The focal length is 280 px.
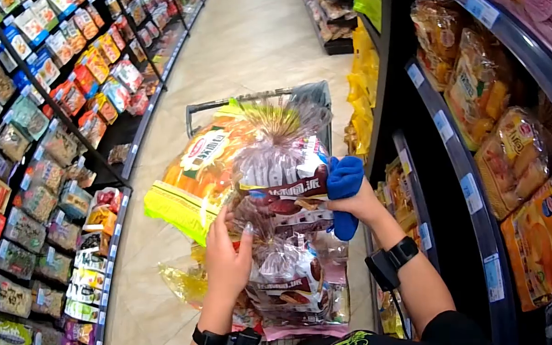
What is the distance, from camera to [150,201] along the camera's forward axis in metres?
0.57

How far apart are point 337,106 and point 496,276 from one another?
6.678ft

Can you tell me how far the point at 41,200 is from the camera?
3.728 feet

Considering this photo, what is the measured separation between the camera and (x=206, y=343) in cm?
34.5

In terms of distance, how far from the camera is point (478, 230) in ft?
1.40

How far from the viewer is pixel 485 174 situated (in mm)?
421

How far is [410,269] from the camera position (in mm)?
390

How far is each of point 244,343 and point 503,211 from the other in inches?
18.98

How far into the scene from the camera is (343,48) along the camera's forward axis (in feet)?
8.10

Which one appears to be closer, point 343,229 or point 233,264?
point 233,264

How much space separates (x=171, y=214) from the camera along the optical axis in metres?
0.54

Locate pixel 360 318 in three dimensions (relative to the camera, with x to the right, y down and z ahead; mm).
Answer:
(421, 698, 1191)

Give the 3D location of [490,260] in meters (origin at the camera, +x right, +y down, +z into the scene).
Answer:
(0.381, 0.144, 0.370)

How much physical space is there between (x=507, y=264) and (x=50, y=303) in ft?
6.37

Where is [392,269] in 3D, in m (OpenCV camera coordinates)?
(0.188, 0.151, 0.405)

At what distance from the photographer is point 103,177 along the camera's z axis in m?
1.71

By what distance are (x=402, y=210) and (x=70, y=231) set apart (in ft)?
6.01

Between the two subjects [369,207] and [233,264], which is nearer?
[233,264]

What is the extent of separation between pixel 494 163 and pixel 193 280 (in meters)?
0.62

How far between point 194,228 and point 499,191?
55.9cm
